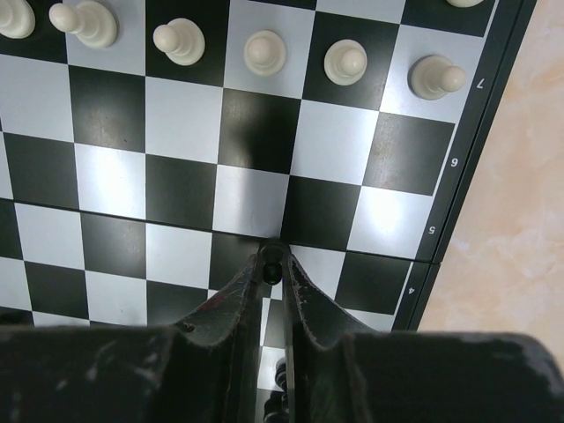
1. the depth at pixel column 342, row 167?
14.7 cm or so.
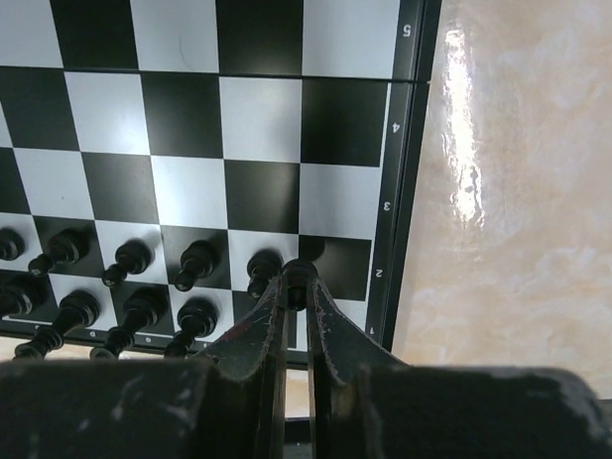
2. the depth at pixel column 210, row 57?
14.4 cm or so.
